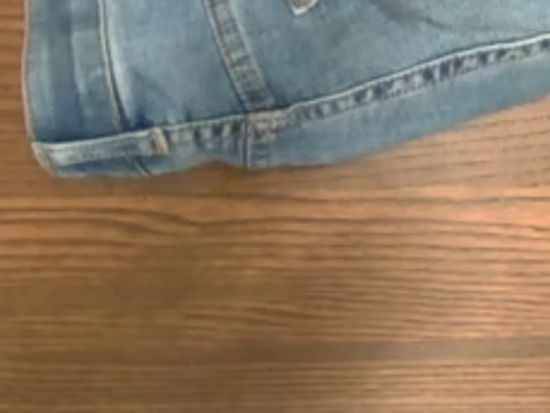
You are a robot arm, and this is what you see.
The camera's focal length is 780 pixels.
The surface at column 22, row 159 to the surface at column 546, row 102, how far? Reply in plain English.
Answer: approx 0.244 m
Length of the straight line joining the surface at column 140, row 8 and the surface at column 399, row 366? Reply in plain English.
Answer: Close to 0.197 m.
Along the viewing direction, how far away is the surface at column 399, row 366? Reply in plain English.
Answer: Maybe 0.371 m.
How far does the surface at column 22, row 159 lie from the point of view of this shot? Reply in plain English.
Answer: Roughly 0.383 m from the viewpoint.
